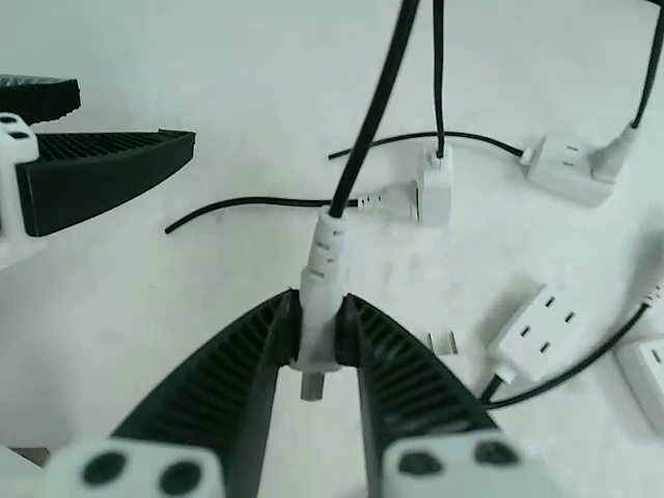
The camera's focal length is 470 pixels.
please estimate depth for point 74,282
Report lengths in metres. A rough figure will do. 0.30m
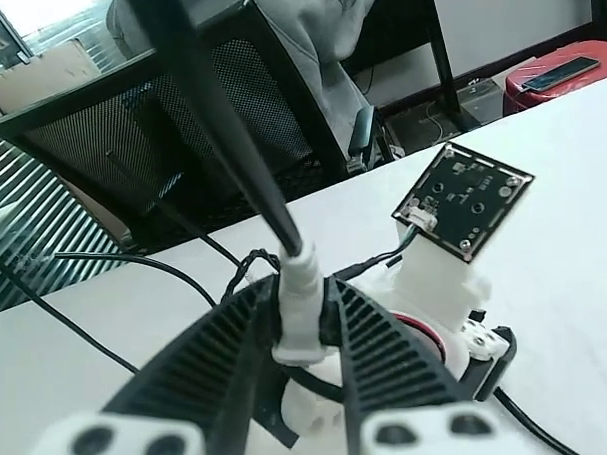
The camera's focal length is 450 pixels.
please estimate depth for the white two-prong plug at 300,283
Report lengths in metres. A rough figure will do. 0.12m
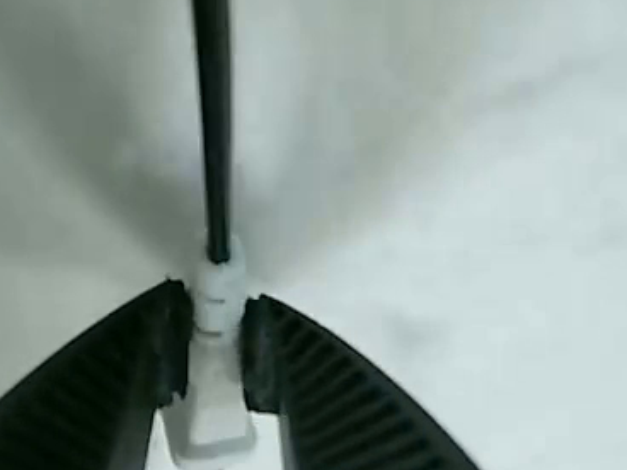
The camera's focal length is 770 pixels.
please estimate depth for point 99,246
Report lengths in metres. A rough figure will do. 0.13m
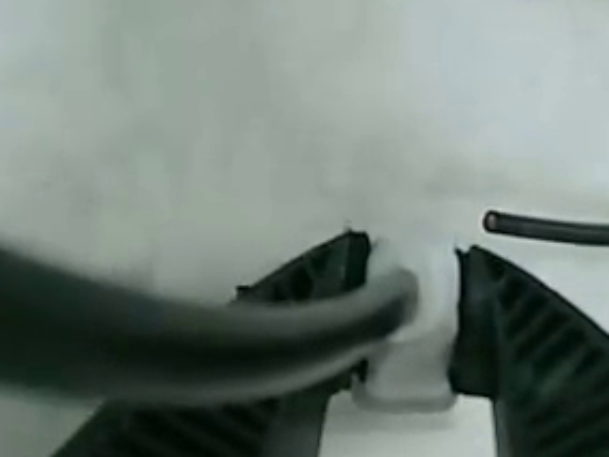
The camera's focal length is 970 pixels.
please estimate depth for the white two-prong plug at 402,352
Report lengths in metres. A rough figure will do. 0.13m
